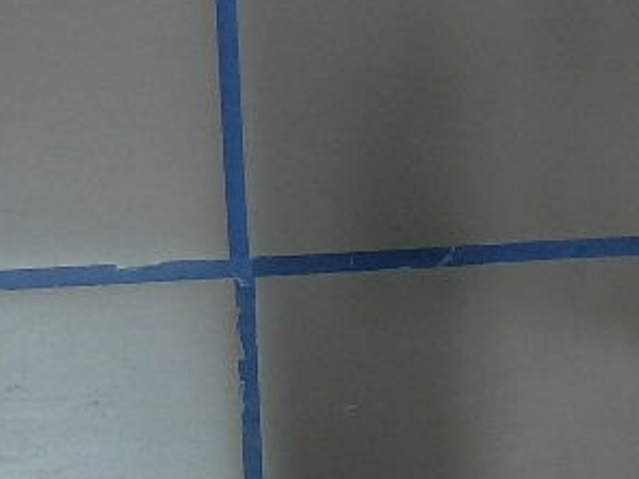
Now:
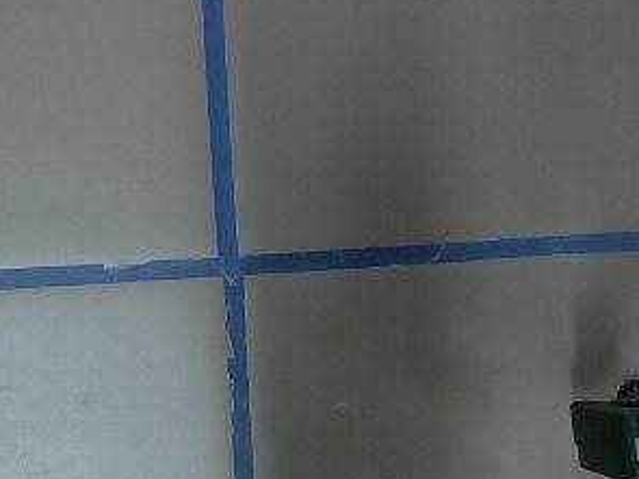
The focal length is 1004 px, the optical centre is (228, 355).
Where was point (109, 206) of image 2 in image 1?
[122, 208]
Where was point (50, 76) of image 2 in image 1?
[65, 79]
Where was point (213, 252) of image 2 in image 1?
[225, 254]
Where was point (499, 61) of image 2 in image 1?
[511, 66]
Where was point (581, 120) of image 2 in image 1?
[592, 125]
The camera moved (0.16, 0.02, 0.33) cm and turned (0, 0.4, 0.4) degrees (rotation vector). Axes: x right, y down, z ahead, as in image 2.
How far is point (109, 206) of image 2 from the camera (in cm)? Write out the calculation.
In image 1: (122, 208)
Lens distortion: small
Corrected for the turn = (122, 208) rotated by (0, -0.4, -0.4) degrees = (114, 209)
Parallax in x = 114 − 109 = 5 px, too small to triangulate
Estimated depth ≈ 48.9 cm
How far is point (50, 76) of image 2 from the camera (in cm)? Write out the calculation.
In image 1: (65, 79)
Lens distortion: small
Corrected for the turn = (65, 79) rotated by (0, -0.4, -0.4) degrees = (56, 80)
Parallax in x = 56 − 50 = 6 px, too small to triangulate
Estimated depth ≈ 48.0 cm
